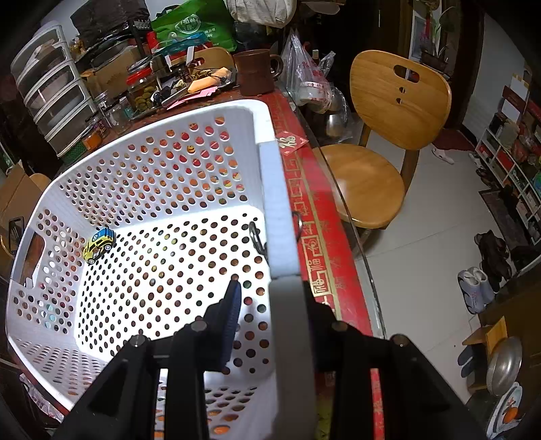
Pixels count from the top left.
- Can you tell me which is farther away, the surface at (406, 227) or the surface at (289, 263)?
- The surface at (406, 227).
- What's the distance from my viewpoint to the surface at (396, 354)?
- 6.1 centimetres.
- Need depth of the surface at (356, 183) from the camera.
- 72.0 centimetres.
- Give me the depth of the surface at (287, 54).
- 61.1 centimetres.
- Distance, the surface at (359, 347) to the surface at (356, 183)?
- 75.5 centimetres.
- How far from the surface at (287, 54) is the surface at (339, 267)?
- 86.3 centimetres.
